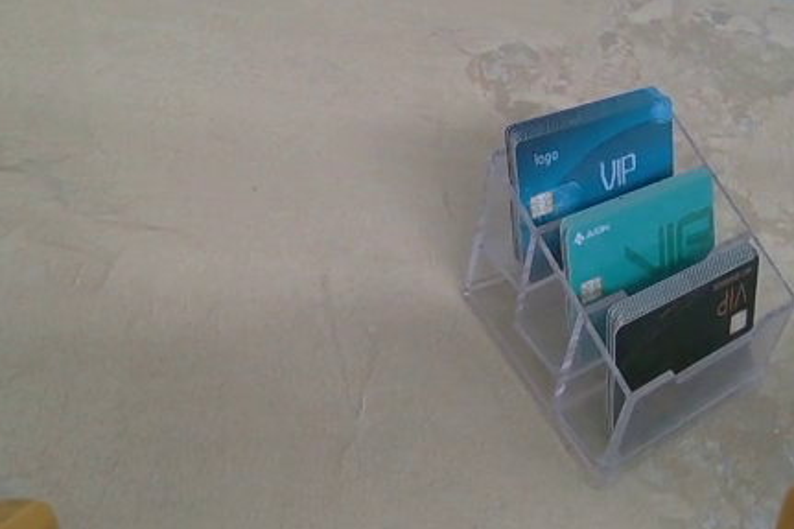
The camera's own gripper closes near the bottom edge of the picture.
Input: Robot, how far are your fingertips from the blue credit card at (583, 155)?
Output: 8.4 inches
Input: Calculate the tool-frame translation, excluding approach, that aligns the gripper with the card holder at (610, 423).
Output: 2.9 inches right and 3.9 inches down
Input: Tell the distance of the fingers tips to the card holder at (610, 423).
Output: 7.5 inches
